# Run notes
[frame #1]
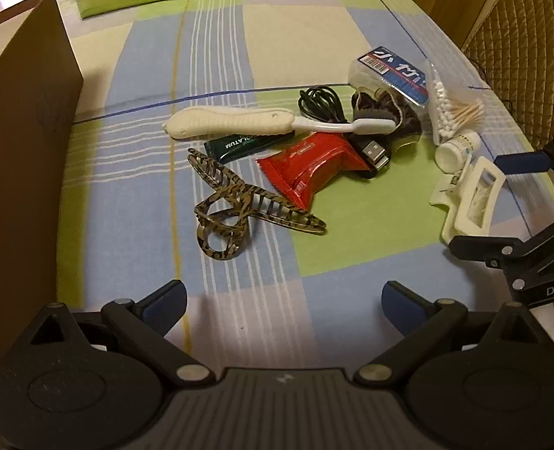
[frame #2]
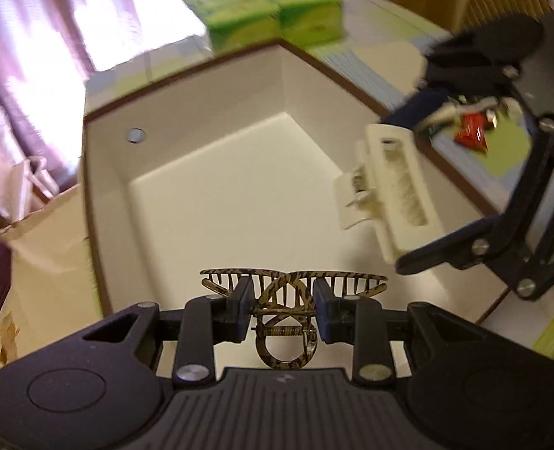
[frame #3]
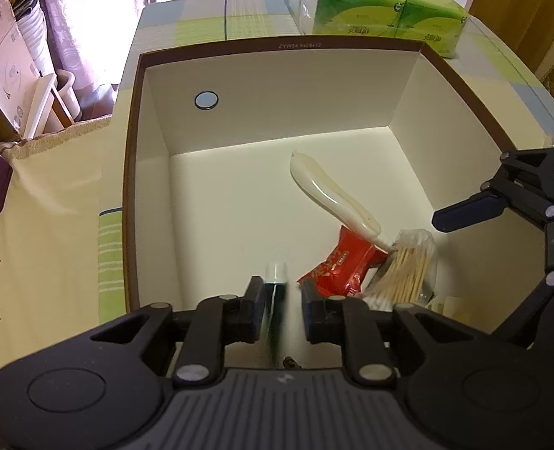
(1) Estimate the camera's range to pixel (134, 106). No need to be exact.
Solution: About 7 in from the camera.
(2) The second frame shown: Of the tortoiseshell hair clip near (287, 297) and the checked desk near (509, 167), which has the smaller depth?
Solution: The tortoiseshell hair clip is closer.
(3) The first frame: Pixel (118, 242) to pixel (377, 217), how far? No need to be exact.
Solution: approx 7 in
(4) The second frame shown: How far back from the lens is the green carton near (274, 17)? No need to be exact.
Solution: It's 17 in away.
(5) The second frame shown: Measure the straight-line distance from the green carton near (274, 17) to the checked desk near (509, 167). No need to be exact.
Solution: Somewhere around 17 in.
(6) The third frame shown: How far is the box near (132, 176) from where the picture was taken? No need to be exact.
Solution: Its depth is about 6 in.
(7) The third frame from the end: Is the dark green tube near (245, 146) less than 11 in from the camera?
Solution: yes
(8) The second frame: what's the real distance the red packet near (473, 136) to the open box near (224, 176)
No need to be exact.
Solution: Roughly 13 in in a straight line.
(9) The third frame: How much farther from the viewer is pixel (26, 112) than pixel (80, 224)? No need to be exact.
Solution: That's about 8 in.
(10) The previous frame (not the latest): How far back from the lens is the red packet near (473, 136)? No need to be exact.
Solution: It's about 13 in away.
